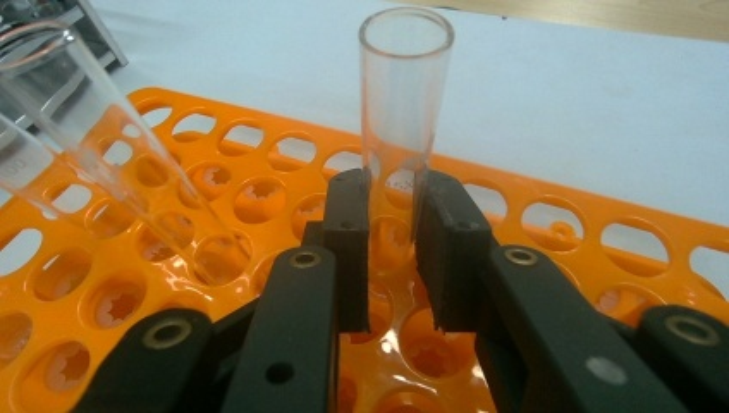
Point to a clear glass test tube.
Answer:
(404, 104)

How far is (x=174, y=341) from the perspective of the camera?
0.188 feet

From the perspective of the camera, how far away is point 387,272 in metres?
0.094

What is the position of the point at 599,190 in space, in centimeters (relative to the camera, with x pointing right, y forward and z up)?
(10.9, 17.2, 0.7)

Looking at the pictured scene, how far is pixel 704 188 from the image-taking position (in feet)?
0.551

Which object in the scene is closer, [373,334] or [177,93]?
[373,334]

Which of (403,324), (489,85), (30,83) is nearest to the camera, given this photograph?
(30,83)

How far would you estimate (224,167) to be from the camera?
0.134 meters

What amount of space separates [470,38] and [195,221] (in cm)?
21.5

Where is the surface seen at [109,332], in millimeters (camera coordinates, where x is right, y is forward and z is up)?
(-70, 101, -35)

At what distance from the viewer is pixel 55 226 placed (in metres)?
0.124

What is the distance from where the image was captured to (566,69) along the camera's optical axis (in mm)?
223

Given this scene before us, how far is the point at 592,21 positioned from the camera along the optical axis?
284 mm

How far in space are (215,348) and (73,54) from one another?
55 millimetres

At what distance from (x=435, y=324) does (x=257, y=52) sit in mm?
238

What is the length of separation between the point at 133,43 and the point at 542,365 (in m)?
0.329

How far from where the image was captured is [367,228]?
7.8 centimetres

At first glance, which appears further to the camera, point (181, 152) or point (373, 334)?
point (181, 152)
